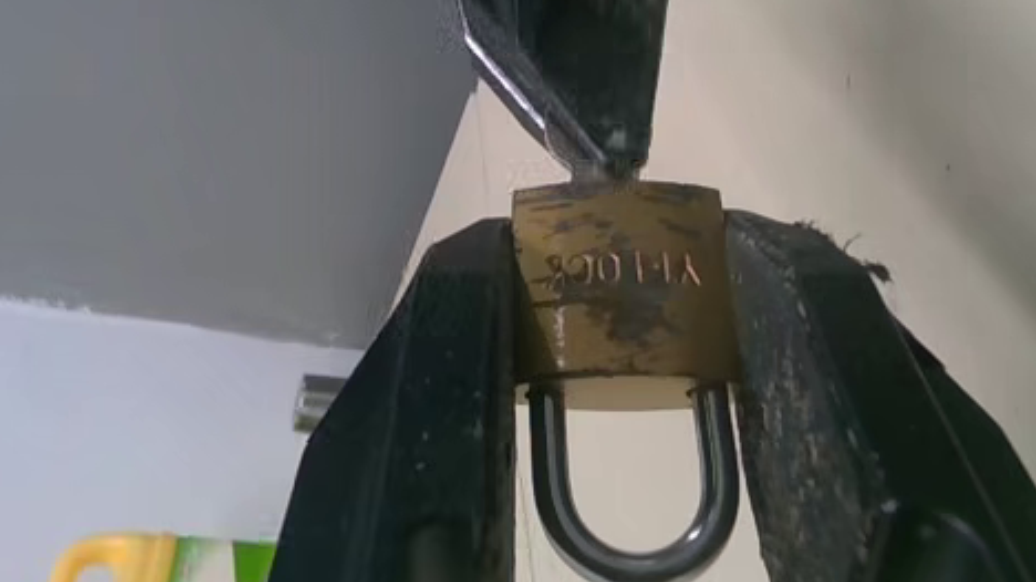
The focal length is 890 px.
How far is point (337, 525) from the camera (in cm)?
6.1
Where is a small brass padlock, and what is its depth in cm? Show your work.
Pixel: (627, 313)
Edge pixels: (528, 387), (727, 384)
Apparent span = √((727 − 528)² + (387 − 384)²) = 199 px
Actual span ≈ 2.0 cm
Depth = focal length × actual span / apparent span = 890 × 2.0 / 199 = 8.9 cm
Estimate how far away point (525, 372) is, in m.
0.088
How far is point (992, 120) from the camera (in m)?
0.172
